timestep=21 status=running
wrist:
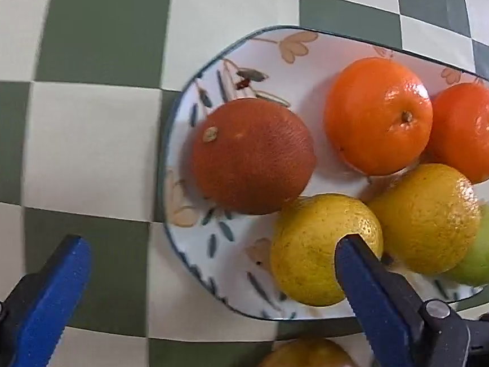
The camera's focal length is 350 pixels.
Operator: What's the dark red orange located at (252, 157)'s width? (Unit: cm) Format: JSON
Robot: {"estimate_cm": 5.7}
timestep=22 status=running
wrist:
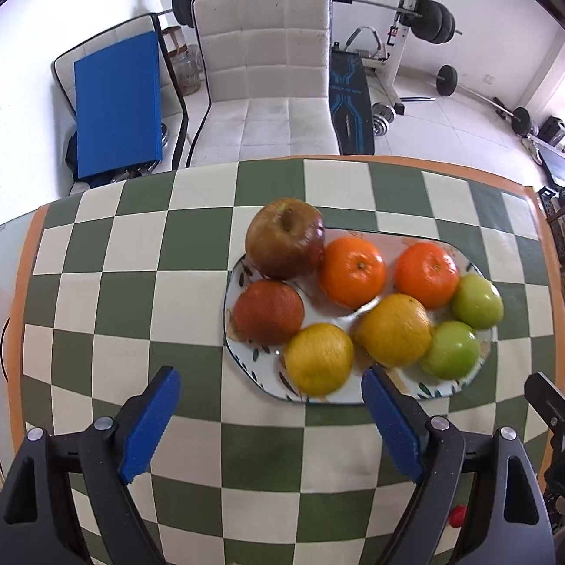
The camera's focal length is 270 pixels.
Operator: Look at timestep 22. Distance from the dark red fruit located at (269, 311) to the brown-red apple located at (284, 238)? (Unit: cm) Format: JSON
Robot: {"estimate_cm": 5.6}
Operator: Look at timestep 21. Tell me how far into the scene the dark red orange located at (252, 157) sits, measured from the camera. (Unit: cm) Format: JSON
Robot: {"estimate_cm": 14.0}
